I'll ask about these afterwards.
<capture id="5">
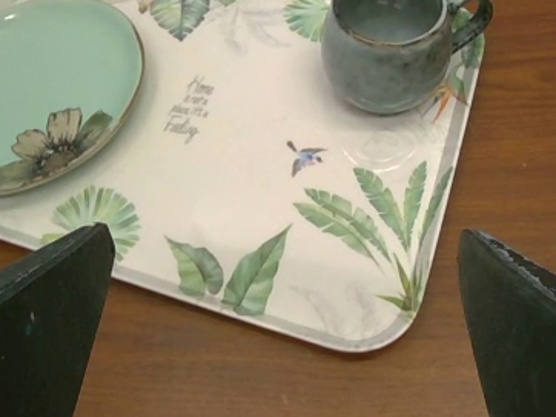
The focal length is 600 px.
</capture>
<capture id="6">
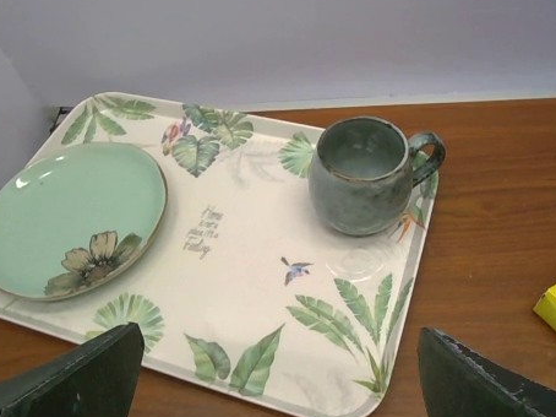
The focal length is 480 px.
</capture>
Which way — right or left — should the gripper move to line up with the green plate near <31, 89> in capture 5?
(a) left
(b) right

a

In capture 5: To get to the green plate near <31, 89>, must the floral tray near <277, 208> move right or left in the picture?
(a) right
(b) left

b

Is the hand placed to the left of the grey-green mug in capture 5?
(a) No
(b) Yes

b

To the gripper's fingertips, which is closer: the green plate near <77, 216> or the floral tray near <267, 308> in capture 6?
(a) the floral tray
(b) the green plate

a

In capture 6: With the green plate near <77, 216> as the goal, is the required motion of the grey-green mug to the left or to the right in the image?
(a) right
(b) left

b

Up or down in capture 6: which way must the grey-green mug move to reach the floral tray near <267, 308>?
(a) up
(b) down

b

